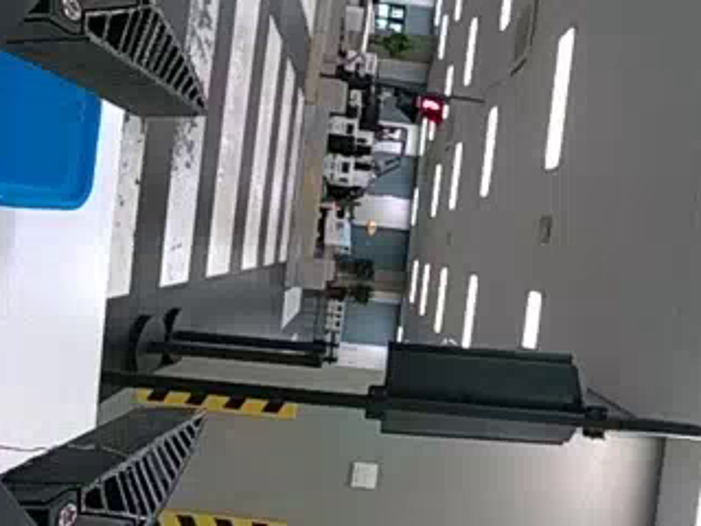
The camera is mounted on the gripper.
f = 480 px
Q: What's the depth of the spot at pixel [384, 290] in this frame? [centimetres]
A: Around 1297.2 centimetres.
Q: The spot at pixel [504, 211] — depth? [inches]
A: Around 212.4 inches.
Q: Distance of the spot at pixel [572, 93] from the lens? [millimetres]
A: Maybe 3816 millimetres.
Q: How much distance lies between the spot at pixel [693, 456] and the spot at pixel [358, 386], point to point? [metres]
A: I get 1.619 metres.
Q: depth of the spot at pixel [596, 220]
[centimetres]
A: Around 321.3 centimetres.
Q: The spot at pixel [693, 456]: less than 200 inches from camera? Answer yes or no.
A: yes
